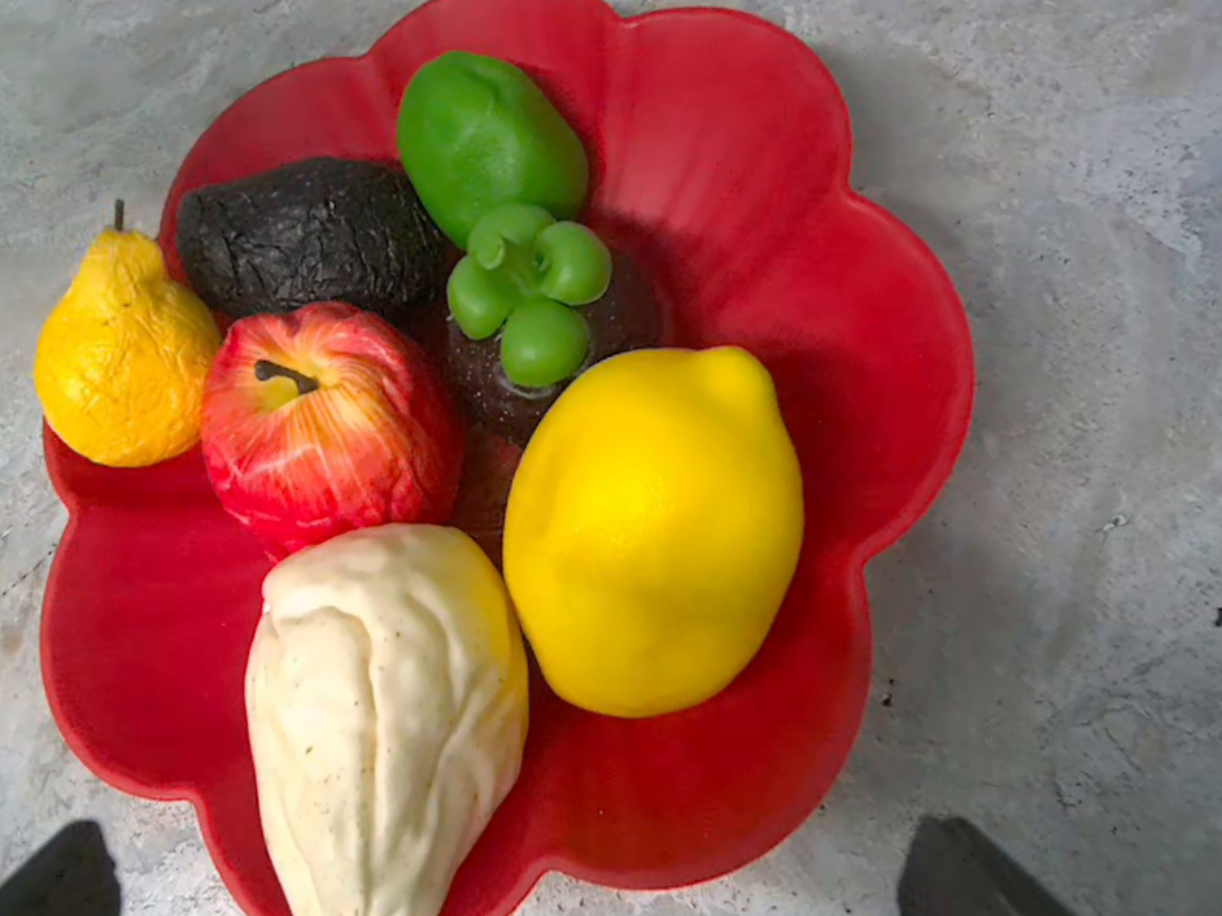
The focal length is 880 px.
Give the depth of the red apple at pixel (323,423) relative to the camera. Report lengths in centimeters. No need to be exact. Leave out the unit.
21

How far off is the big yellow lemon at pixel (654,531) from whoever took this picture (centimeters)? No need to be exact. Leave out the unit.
18

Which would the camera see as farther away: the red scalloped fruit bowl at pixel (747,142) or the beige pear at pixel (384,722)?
red scalloped fruit bowl

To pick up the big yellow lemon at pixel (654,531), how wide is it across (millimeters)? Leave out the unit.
65

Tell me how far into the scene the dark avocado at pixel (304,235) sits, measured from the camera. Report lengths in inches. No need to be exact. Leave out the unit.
10

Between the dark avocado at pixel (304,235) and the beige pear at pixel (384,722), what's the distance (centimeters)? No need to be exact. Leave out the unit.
13

